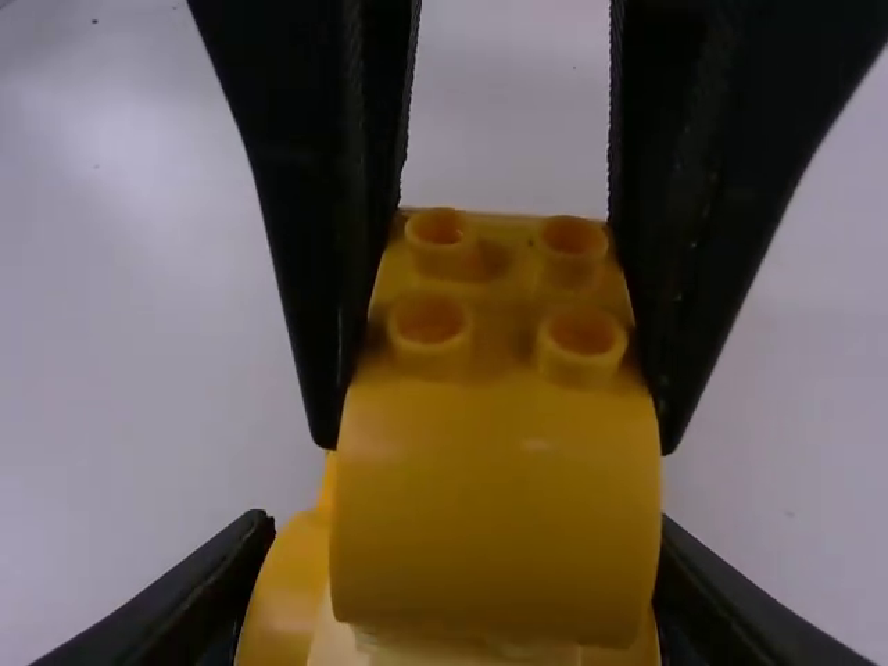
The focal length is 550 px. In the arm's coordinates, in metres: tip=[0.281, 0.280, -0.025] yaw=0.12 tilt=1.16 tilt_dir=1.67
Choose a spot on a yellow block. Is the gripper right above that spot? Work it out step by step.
Yellow block: pixel (497, 502)
Spot straight below the gripper: (449, 538)
Gap right in the picture ≈ 0.003 m
Gap up in the picture ≈ -0.014 m (as if seen from straight overhead; perspective puts the point's pixel above the landing spot)
Picture right, in the arm's axes = (cos(yaw), sin(yaw)) = (cos(0.12), sin(0.12)) = (0.993, 0.120)
Picture up, in the arm's axes = (-sin(yaw), cos(yaw)) = (-0.120, 0.993)
Move = gap right · picture right + gap up · picture up = 0.003 · (0.993, 0.120) + (-0.014) · (-0.120, 0.993) = (0.005, -0.014) m
Target = tip + move = (0.281, 0.280) + (0.005, -0.014) = (0.286, 0.266) m
Length of the move = √(0.005² + (-0.014)²) = 0.015 m
Lined up (within 0.02 m)? 0.015 < 0.02, so yes
